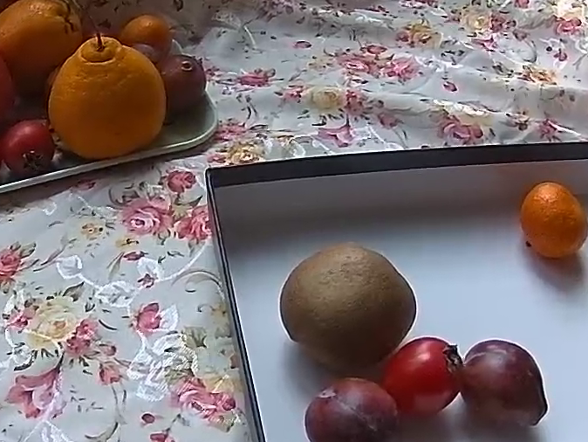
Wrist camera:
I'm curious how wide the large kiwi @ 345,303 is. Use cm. Approximately 5.1 cm
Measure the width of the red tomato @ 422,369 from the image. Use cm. Approximately 3.0 cm
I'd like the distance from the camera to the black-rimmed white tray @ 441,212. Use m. Approximately 0.325 m
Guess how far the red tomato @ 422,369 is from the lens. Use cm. Approximately 23.8 cm
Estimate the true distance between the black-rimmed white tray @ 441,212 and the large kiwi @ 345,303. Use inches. Approximately 4.5 in
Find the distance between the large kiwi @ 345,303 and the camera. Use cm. Approximately 24.6 cm
